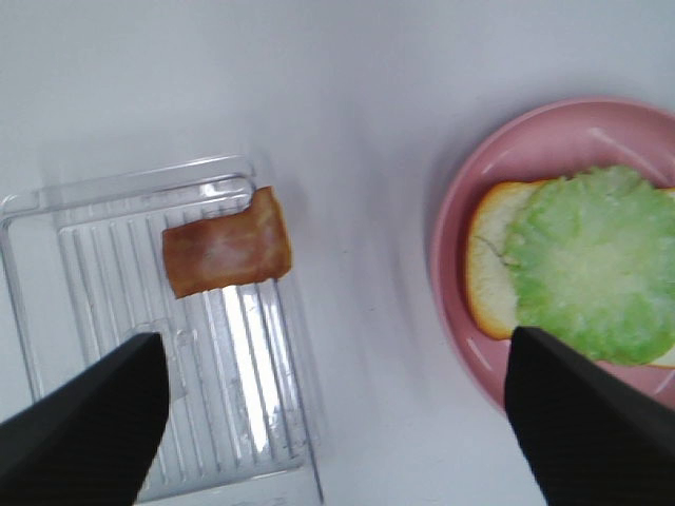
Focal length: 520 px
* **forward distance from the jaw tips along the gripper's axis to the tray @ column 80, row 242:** 0.193 meters
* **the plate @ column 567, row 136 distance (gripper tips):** 0.262 meters
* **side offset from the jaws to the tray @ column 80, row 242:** left: 0.151 meters
